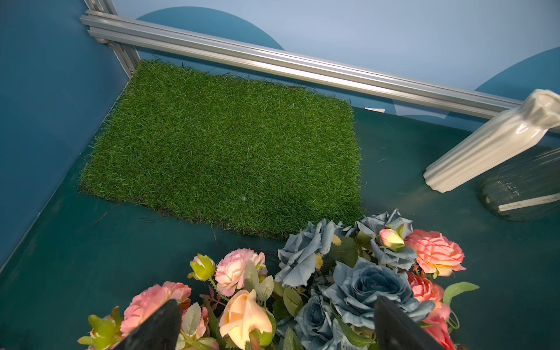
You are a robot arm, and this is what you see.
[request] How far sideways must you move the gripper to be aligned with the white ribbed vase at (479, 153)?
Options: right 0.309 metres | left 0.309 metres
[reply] right 0.309 metres
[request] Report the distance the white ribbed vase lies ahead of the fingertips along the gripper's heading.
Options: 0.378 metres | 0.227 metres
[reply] 0.227 metres
